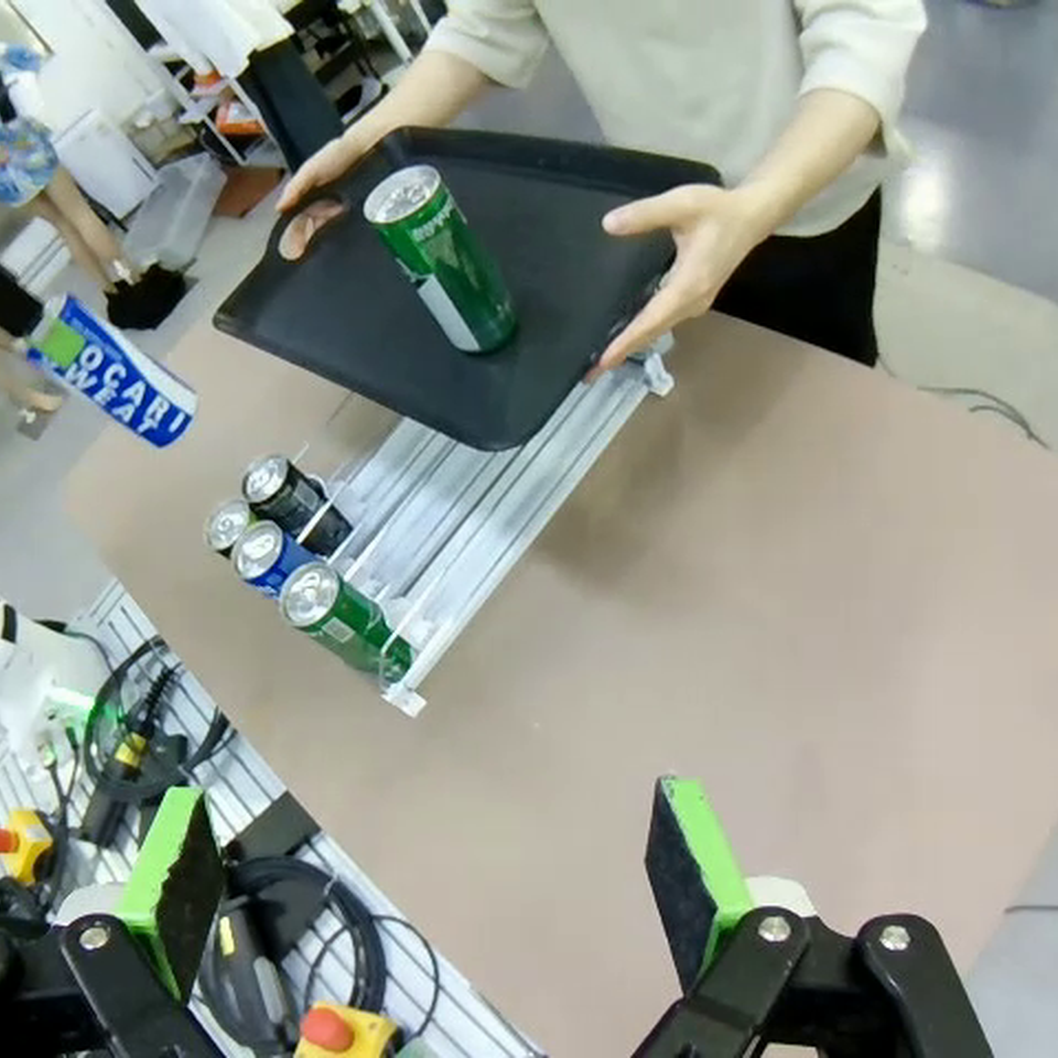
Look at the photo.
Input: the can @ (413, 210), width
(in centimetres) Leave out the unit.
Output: 5.2
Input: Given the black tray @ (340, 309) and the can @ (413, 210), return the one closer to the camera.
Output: can
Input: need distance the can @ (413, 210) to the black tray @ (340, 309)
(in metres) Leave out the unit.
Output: 0.218
